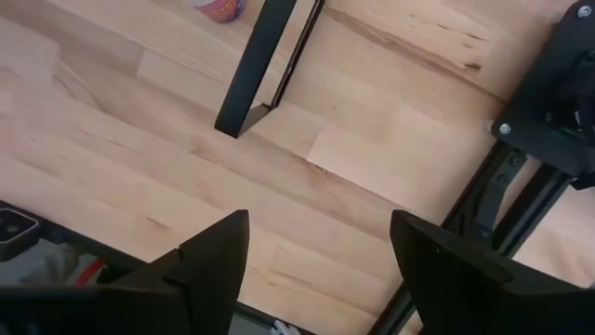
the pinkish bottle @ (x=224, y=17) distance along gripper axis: 160 millimeters.
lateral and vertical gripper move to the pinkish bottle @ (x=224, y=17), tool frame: Left: 66 millimeters and up: 85 millimeters.
